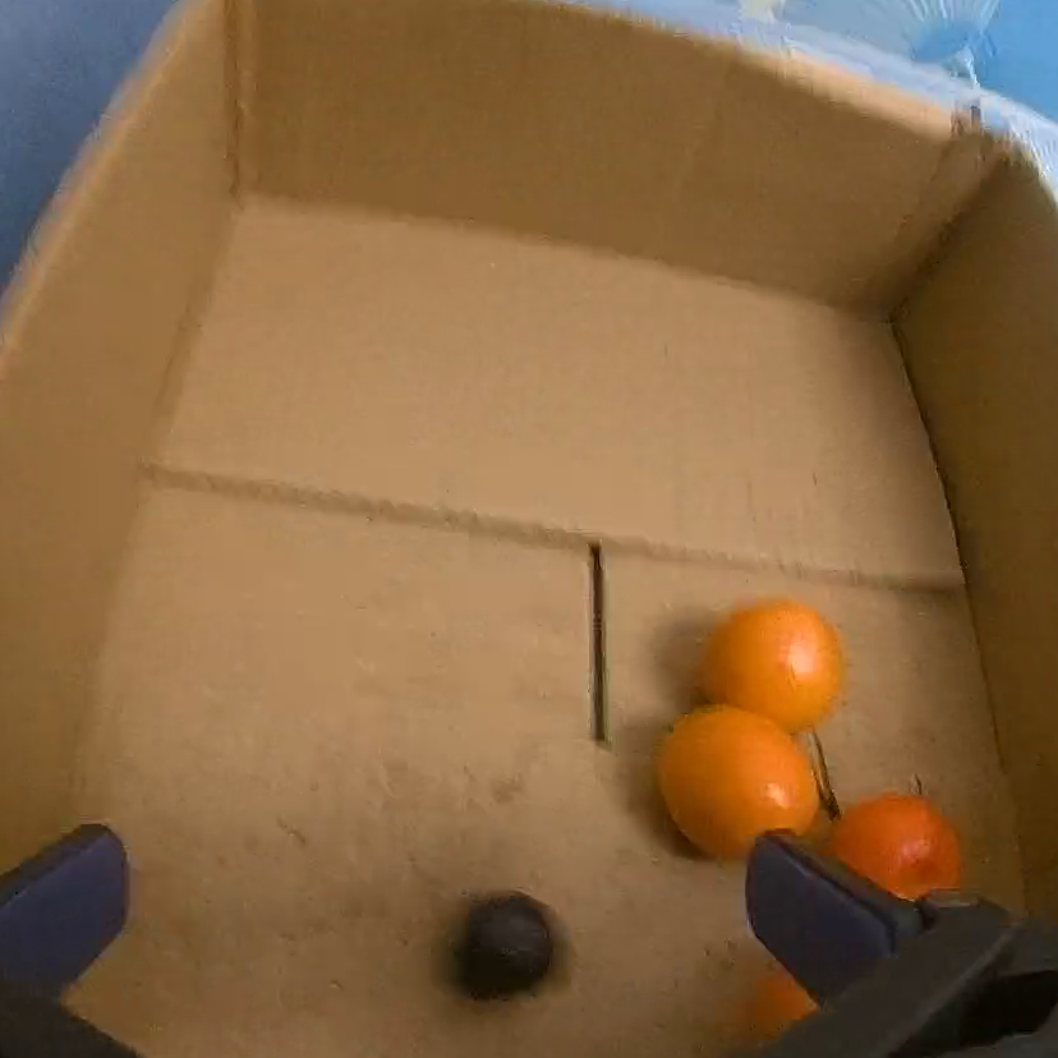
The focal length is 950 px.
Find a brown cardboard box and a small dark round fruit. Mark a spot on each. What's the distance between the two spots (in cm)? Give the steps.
Brown cardboard box: pixel (560, 124), depth ≈ 29.2 cm
Small dark round fruit: pixel (502, 944), depth ≈ 20.6 cm
Gap in the image plane ≈ 24.2 cm
Depth gap = 29.2 - 20.6 = 8.6 cm
Distance = √(gap in the image plane² + depth gap²) = √(24.2² + 8.6²) = 25.7 cm
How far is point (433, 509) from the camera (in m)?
0.276
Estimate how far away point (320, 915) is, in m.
0.218
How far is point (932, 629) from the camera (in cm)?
27.9
